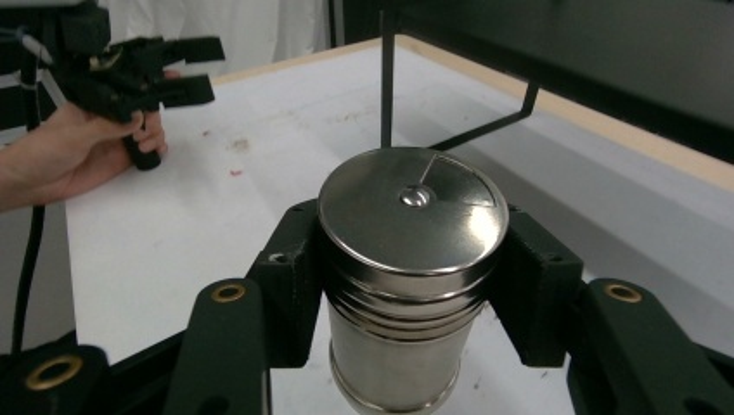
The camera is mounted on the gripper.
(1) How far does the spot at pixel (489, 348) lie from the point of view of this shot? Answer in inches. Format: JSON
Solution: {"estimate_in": 9.1}
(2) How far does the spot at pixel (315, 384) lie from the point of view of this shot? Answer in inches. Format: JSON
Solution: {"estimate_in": 8.5}
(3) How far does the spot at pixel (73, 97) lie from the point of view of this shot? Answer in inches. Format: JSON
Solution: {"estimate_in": 11.9}
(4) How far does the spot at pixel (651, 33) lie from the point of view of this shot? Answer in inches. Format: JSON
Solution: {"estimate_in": 8.8}
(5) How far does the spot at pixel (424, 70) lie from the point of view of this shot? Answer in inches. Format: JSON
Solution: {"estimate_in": 22.1}
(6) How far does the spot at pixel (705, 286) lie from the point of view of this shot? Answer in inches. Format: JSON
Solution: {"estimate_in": 10.3}
